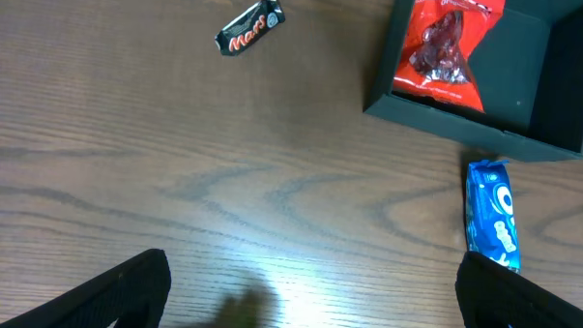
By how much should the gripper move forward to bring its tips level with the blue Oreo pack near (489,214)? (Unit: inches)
8 inches
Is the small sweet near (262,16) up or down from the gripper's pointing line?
up
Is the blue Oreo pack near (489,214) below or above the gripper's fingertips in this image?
above
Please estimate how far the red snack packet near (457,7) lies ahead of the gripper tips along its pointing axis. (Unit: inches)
12 inches
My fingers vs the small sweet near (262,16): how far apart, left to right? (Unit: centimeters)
5 centimeters to the left
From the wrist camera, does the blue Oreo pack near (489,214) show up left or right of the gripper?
right
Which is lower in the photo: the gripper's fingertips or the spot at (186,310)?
the spot at (186,310)
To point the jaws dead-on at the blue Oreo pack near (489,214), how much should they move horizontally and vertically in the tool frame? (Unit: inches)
7 inches to the right; 5 inches down
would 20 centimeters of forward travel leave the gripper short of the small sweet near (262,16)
yes
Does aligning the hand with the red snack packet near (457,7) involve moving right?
yes
